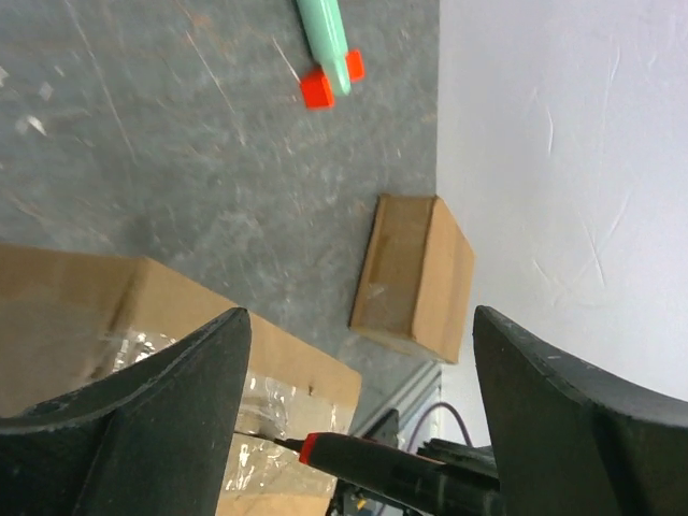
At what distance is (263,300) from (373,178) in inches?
8.75

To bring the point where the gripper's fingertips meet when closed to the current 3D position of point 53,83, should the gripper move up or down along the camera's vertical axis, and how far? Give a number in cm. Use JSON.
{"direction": "up", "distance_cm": 10.6}

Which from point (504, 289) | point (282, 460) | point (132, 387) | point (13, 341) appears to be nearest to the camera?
point (132, 387)

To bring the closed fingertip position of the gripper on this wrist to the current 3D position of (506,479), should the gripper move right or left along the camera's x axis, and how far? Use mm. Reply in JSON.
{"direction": "right", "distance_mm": 35}

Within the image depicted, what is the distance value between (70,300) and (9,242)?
0.09 metres

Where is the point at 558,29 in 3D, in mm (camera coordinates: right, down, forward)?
(303, -323, 640)

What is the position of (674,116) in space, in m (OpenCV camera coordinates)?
(0.436, -0.187, 0.589)

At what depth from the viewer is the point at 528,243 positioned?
0.71 m

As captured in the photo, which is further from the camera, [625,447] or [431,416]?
[431,416]

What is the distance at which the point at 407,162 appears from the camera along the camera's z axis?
0.63m

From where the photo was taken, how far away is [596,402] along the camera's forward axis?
2.85 inches

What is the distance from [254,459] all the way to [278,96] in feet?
0.94

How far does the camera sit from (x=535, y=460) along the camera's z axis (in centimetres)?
9.3

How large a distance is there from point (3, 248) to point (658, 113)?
0.71 m

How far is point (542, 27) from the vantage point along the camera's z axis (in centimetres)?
64.9

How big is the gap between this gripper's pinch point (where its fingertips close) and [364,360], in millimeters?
428

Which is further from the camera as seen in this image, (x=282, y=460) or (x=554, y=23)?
(x=554, y=23)

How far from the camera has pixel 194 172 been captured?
1.037 feet

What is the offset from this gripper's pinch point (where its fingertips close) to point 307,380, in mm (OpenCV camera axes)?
(-23, 43, 90)

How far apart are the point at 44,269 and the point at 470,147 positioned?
654 millimetres

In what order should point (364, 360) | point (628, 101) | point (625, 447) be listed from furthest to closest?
point (628, 101) → point (364, 360) → point (625, 447)

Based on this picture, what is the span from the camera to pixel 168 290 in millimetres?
165

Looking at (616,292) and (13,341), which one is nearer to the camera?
(13,341)

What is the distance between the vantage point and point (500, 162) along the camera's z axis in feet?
2.32

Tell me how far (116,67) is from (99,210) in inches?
3.16

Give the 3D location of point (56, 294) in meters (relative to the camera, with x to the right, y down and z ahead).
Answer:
(-0.103, 0.013, 0.170)

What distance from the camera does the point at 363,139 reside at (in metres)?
0.52
